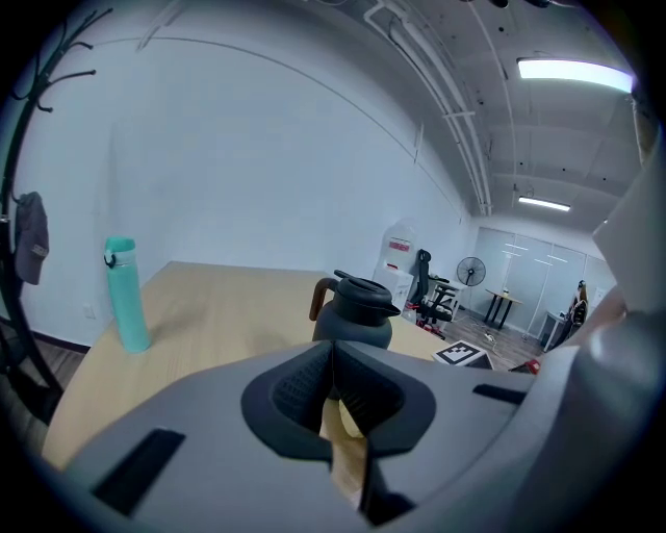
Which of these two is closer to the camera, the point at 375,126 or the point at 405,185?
the point at 375,126

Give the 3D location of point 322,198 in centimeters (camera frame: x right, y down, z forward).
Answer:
(-8.4, -48.1, 109.1)

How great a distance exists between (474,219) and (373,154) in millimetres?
3514

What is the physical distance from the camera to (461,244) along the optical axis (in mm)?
2950

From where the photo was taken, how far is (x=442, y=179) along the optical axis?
1932 mm

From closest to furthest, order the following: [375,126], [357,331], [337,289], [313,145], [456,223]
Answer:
[357,331] < [337,289] < [313,145] < [375,126] < [456,223]

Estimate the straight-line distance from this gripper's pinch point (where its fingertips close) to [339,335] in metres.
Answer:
0.145

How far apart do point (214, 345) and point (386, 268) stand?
153.2 centimetres

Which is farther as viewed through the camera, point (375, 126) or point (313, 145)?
point (375, 126)

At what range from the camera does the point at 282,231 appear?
39.82 inches

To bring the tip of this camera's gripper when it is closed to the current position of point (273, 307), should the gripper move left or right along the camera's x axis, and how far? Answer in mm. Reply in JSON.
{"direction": "left", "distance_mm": 232}

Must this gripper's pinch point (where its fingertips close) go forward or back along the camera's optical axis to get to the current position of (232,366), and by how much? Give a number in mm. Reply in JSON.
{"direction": "back", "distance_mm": 44}

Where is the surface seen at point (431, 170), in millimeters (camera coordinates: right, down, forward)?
(1311, -1267, 1730)

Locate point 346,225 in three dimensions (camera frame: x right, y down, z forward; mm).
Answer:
(102, -321, 1270)

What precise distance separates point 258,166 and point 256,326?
900 millimetres

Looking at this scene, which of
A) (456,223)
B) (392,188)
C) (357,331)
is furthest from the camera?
(456,223)

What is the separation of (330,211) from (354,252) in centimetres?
43.7

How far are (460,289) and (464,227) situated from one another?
5.702 feet

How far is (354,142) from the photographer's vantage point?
108.2 centimetres

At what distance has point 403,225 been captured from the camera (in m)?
1.482

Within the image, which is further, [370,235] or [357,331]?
[370,235]

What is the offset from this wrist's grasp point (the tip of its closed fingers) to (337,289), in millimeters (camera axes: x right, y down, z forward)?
(-1, -8, 166)

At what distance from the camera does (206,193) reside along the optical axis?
2.289ft

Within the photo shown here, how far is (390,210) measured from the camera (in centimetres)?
150.8

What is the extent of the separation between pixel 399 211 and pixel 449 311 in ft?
4.712

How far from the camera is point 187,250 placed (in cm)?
72.0

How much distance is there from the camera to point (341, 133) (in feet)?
3.304
